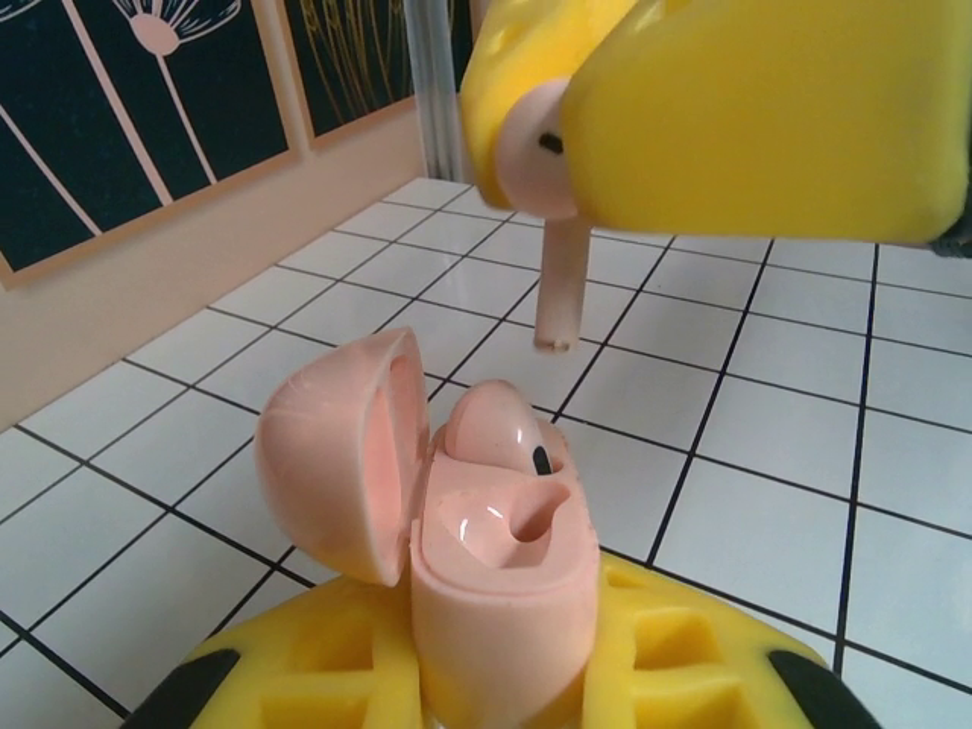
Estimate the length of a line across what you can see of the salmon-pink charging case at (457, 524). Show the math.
Real size ≈ 4.6 cm
Edges: (321, 357), (581, 676)
Size in the image = √((581 - 321)² + (676 - 357)²) = 412 px
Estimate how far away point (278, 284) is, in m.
0.656
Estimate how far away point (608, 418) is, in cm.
45.1
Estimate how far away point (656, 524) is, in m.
0.371
